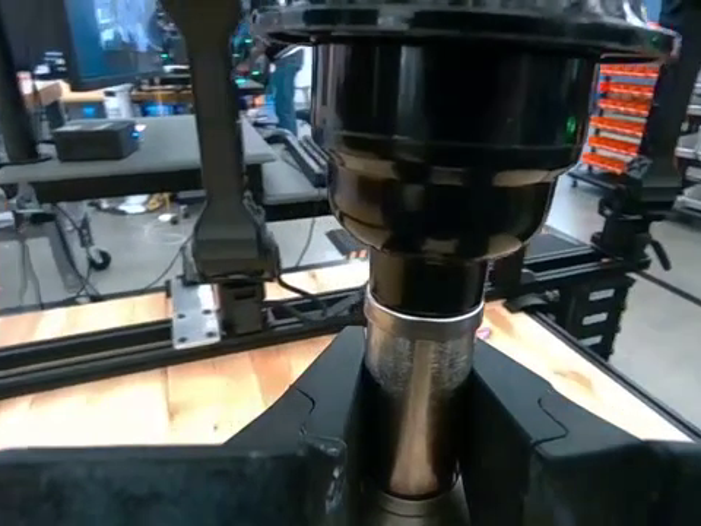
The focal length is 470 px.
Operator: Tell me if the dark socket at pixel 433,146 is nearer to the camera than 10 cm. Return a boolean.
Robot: True
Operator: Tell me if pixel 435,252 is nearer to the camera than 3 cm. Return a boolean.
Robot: False
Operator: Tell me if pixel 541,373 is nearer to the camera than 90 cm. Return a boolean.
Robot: True
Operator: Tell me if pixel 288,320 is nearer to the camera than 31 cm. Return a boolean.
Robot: False
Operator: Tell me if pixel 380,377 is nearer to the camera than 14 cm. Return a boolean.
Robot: True
